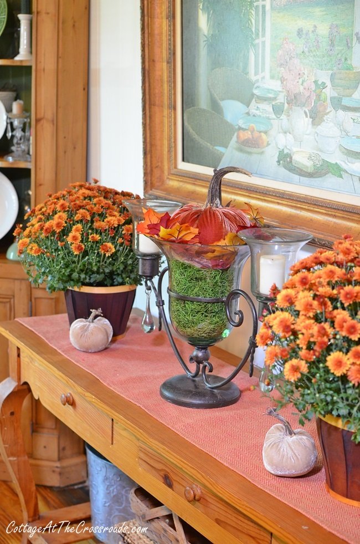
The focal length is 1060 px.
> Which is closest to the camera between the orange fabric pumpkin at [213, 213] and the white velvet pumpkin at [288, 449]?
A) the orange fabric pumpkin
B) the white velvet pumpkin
B
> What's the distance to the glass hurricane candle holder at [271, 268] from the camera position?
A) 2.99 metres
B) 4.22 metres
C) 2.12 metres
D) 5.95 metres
C
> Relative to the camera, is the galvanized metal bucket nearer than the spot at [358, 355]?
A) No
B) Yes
A
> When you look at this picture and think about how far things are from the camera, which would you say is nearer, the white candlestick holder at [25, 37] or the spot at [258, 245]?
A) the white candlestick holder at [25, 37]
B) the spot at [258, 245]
B
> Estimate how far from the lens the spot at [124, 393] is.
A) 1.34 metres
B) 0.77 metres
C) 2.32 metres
C
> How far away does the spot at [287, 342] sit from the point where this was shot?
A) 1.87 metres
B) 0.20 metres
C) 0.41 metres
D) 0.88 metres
A
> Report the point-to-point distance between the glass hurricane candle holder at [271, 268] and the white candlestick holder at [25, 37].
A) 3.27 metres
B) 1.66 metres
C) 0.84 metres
B
